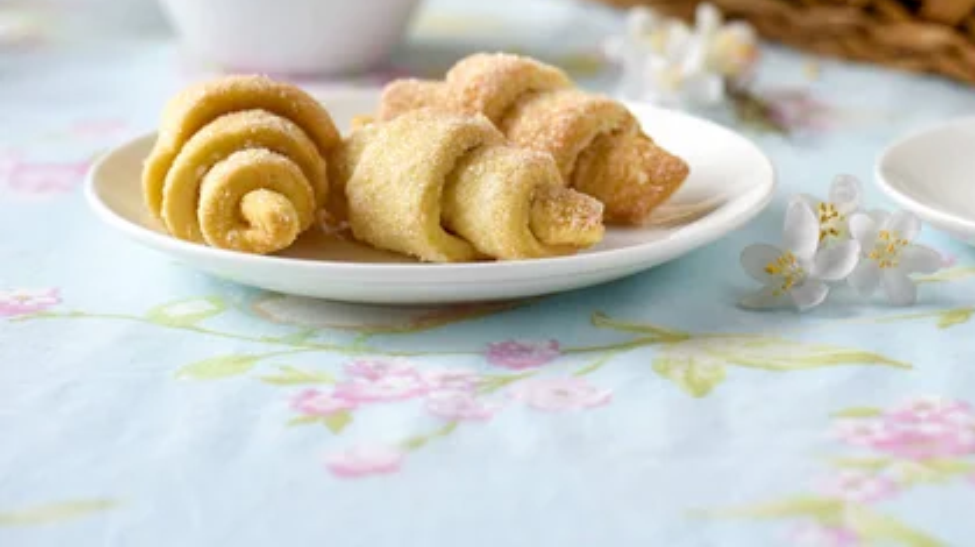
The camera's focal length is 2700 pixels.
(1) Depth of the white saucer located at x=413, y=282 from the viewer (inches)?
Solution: 25 inches
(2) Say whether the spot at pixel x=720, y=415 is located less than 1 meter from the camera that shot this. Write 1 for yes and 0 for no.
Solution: 1
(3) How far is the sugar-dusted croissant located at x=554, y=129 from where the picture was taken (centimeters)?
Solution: 69 centimeters
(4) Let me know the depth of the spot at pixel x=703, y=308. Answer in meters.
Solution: 0.67 meters
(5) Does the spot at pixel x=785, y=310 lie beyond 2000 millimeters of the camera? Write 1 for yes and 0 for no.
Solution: 0
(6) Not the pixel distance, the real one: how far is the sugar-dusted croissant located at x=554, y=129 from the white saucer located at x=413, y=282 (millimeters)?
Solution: 68 millimeters
